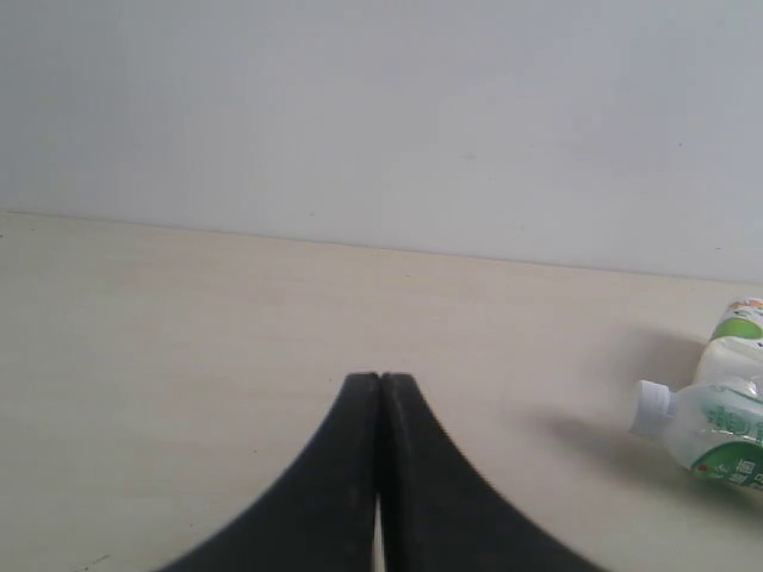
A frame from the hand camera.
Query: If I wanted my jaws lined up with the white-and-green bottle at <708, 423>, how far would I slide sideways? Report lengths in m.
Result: That's 0.21 m to the right.
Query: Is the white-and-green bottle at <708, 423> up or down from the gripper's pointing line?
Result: You'd move down.
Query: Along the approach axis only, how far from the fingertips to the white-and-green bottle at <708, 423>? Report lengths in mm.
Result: 218 mm from the fingertips.
